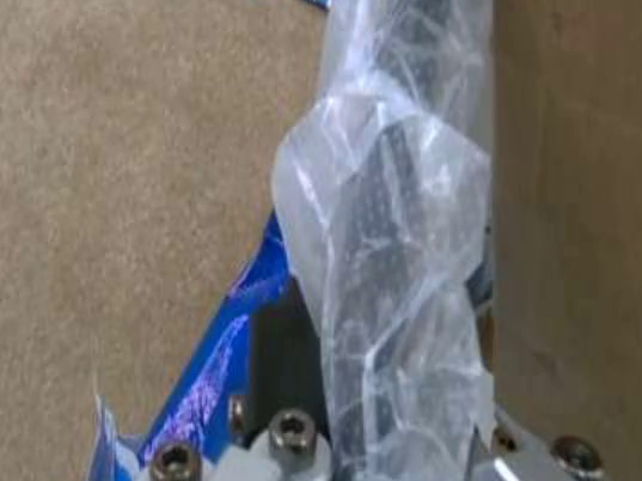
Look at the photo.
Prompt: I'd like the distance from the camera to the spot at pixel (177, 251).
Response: about 47.2 cm

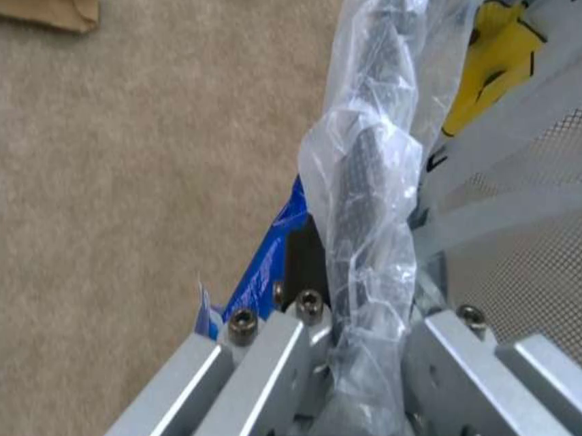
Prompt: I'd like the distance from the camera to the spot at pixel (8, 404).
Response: about 34.0 cm

